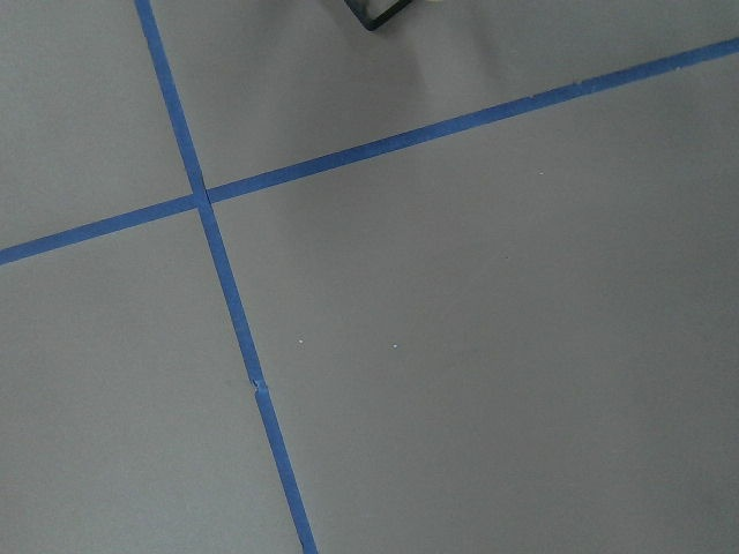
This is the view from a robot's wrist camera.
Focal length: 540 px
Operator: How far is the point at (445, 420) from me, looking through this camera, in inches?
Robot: about 14.9 in
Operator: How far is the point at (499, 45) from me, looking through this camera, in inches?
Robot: about 14.3 in
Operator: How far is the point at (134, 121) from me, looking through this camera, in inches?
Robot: about 14.4 in
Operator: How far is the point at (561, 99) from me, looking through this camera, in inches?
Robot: about 14.4 in
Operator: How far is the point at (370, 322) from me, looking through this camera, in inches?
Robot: about 14.7 in
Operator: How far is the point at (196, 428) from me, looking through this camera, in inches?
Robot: about 14.9 in
